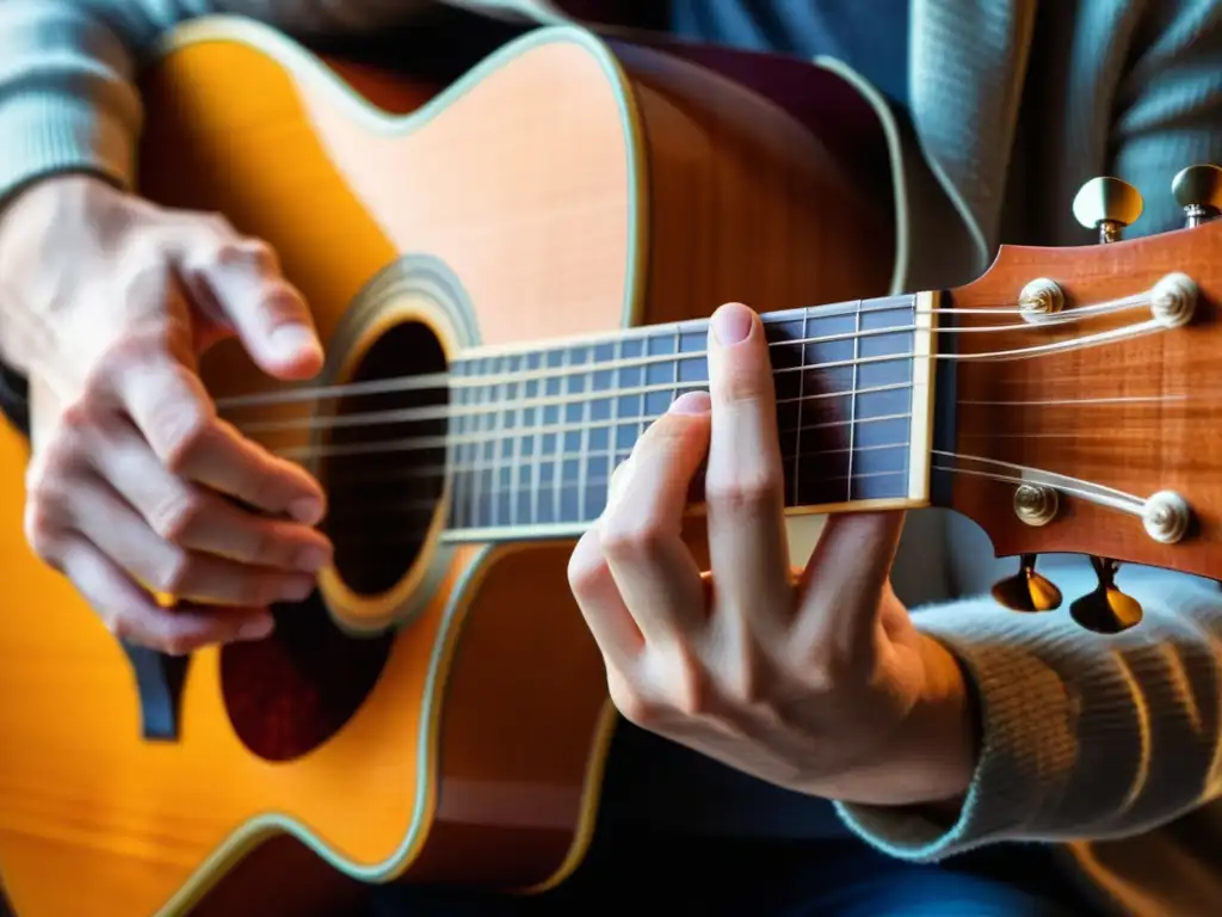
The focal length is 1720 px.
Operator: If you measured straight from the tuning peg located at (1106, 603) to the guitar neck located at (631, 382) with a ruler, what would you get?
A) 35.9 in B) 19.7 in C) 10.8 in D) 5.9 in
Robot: C
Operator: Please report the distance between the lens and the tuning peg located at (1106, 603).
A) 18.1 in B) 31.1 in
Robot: B
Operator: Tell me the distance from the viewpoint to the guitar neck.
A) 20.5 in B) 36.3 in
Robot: B
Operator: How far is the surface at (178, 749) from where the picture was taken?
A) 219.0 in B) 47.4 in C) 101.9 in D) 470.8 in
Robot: B
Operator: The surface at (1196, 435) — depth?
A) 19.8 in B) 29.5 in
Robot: B
